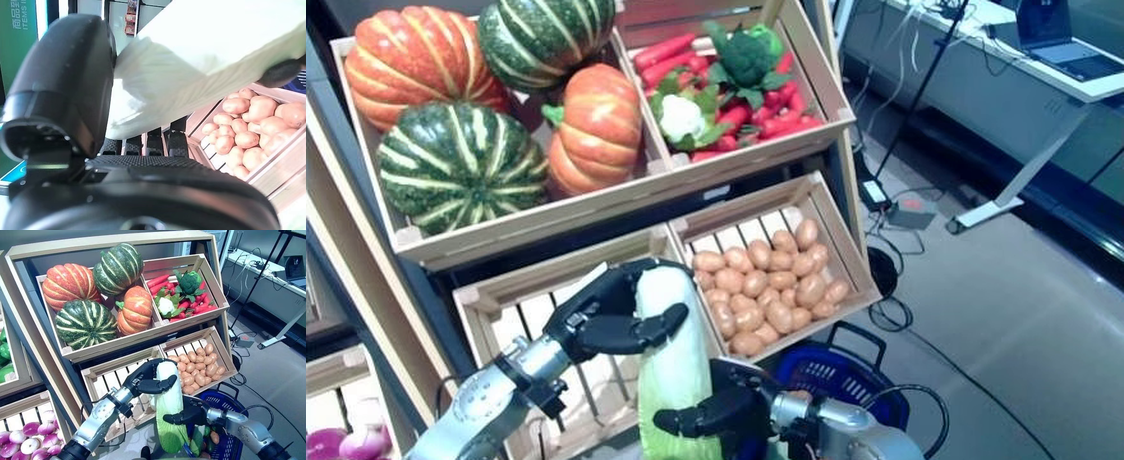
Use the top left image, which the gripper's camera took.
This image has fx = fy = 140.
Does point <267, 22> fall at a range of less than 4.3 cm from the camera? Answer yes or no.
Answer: no
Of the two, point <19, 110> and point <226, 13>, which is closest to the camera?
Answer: point <19, 110>
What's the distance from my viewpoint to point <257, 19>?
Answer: approx. 6.7 cm
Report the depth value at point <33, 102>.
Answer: approx. 4.8 cm
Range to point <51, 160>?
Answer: approx. 5.5 cm
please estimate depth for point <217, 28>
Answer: approx. 7.4 cm
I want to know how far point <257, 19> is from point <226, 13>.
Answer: approx. 1.4 cm
